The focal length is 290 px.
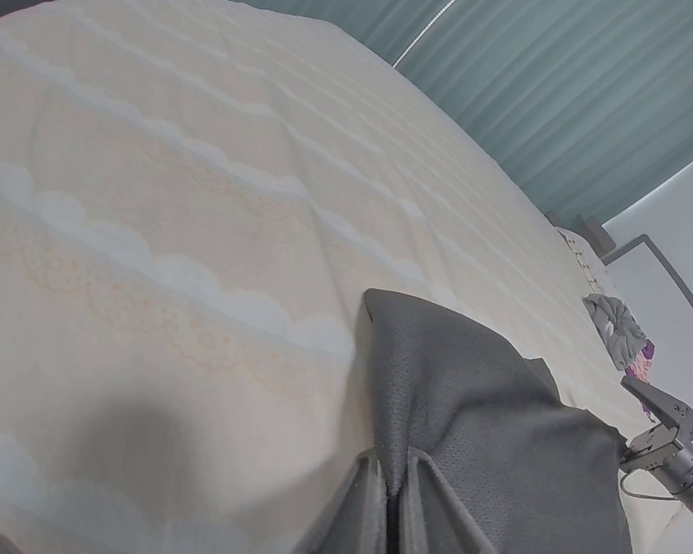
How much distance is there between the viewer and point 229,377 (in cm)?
8.4

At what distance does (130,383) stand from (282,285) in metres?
0.06

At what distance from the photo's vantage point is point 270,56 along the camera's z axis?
0.28 m

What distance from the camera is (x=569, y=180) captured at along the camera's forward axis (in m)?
1.41

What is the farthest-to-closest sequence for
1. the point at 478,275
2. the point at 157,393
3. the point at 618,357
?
the point at 618,357, the point at 478,275, the point at 157,393

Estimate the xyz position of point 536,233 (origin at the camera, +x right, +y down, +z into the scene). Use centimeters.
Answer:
(50.6, -12.9, 67.3)

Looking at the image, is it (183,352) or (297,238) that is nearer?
(183,352)

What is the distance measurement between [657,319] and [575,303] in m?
1.11

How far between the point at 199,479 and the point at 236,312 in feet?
0.18

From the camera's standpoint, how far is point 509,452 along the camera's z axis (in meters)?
0.12

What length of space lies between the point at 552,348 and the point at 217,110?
1.249 ft

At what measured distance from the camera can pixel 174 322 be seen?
8.4 cm

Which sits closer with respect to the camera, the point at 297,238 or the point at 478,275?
the point at 297,238

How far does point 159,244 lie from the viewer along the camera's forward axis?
9.5 cm

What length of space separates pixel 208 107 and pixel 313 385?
0.17m

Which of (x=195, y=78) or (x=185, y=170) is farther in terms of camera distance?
(x=195, y=78)

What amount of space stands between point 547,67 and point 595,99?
334 millimetres

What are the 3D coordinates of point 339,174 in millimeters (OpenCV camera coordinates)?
(-6, -72, 199)

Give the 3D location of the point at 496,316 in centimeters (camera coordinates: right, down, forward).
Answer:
(12.6, 3.2, 22.0)

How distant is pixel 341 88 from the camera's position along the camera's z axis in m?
0.35

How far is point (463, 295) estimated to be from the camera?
20.4 cm

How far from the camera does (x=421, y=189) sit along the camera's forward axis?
0.28 meters

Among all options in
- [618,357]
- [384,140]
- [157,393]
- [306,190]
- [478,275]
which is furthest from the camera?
[618,357]
